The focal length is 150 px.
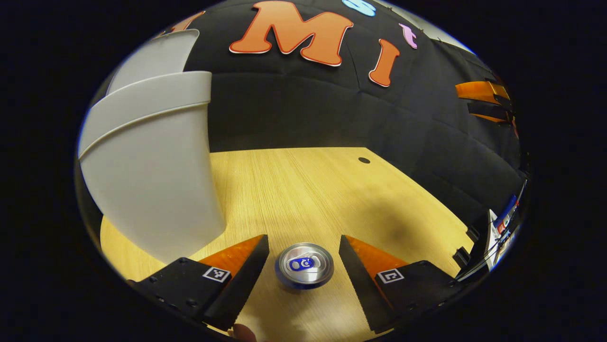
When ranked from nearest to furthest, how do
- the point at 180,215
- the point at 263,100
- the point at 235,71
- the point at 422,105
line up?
the point at 180,215, the point at 235,71, the point at 263,100, the point at 422,105

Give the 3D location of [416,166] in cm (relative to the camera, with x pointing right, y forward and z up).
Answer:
(86.6, 92.4, 7.0)

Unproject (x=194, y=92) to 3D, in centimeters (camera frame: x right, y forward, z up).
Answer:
(-13.3, 12.3, 11.3)

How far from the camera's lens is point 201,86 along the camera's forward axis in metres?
0.126

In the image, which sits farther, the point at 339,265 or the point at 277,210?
the point at 277,210

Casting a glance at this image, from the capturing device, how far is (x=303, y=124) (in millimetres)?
575

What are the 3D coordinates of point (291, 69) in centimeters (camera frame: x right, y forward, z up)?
(-4.0, 38.9, 39.2)

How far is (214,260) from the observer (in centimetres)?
8.2

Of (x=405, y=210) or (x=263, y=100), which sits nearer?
(x=405, y=210)

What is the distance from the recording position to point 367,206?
0.385m

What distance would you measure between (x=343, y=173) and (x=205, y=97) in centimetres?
48.1

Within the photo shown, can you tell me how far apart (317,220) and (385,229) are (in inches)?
6.99

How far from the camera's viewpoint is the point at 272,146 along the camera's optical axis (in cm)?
60.4

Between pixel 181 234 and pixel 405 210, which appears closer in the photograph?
pixel 181 234

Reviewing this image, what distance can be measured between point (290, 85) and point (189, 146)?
42.5 centimetres

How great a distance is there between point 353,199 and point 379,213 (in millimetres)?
89

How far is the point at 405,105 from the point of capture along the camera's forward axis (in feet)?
2.142

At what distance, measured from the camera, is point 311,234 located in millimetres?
293

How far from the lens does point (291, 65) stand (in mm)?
377

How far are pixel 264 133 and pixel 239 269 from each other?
21.53 inches

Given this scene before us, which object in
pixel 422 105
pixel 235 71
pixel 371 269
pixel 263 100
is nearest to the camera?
pixel 371 269

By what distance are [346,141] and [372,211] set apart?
0.454 metres

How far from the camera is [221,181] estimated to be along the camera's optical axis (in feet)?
1.334
